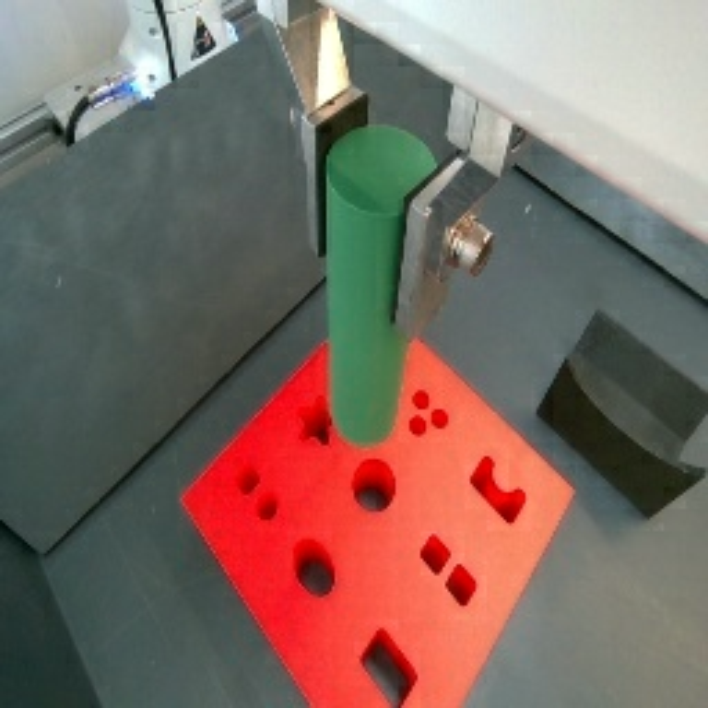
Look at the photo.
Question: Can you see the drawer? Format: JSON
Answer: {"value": false}

Question: How far is the red block at <360, 513> away from the point at <109, 590> in cm? Format: JSON
Answer: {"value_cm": 22.4}

